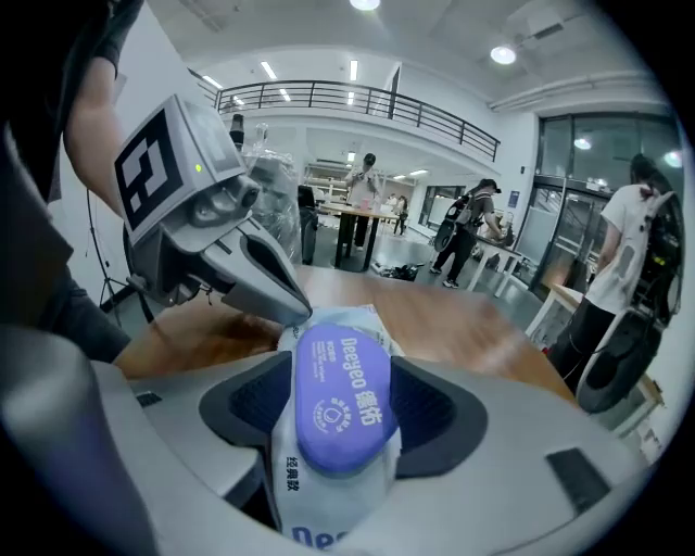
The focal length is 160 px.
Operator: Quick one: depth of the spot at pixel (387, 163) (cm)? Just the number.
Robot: 457.9
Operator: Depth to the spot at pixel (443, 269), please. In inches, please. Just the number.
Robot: 103.4
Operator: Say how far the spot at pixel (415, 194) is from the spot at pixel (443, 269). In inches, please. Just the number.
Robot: 149.3
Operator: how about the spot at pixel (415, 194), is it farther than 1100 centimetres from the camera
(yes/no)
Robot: no
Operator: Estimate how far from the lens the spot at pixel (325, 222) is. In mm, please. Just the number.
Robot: 4392
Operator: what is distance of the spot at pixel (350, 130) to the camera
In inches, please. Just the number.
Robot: 109.8
